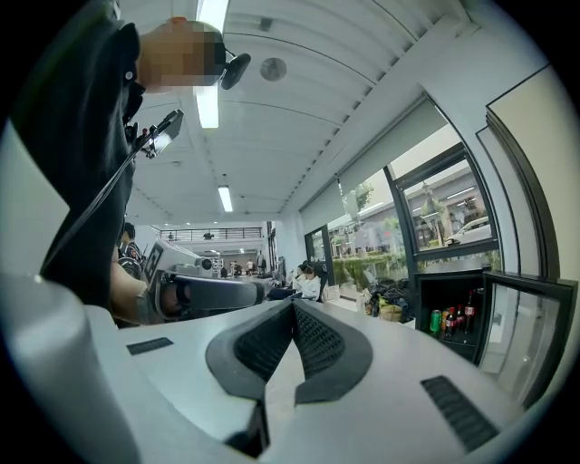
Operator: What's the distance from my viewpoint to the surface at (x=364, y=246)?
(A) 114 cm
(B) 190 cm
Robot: B
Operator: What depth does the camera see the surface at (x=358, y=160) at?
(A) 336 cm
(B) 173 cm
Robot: B
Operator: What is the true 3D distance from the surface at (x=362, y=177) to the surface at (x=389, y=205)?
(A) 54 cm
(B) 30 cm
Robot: A
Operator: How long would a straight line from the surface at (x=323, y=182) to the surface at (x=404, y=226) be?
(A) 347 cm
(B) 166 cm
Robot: B
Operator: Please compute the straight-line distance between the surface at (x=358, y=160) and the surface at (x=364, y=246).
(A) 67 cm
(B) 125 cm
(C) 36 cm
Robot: B
